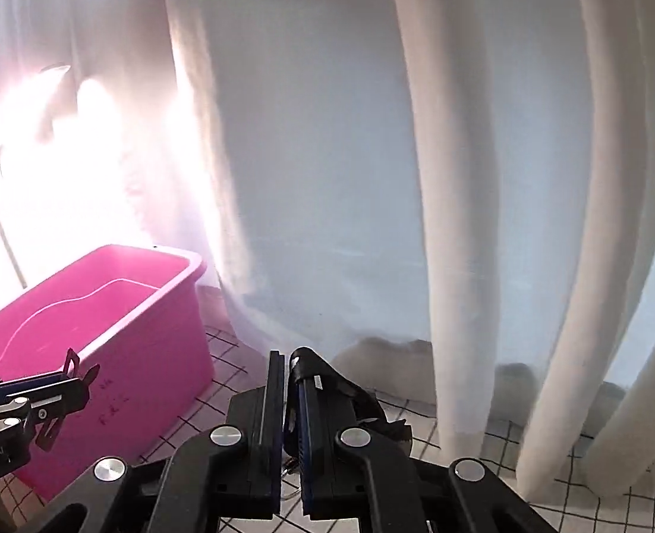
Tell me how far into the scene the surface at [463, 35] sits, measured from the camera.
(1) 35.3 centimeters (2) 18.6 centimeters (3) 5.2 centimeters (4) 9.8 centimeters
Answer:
(2) 18.6 centimeters
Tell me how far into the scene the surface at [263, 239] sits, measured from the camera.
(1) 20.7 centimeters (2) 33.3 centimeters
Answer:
(2) 33.3 centimeters
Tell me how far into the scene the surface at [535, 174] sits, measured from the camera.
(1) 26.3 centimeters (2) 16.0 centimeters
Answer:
(1) 26.3 centimeters
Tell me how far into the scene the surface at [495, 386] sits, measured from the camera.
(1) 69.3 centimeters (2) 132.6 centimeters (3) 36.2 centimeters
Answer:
(3) 36.2 centimeters
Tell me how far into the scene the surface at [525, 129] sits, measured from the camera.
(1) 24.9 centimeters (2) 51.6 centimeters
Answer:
(1) 24.9 centimeters
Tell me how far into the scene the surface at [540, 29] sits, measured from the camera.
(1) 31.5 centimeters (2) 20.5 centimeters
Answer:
(2) 20.5 centimeters
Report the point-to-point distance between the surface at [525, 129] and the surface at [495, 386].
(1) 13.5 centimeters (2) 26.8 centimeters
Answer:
(2) 26.8 centimeters
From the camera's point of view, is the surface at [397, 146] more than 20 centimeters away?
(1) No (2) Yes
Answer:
(2) Yes
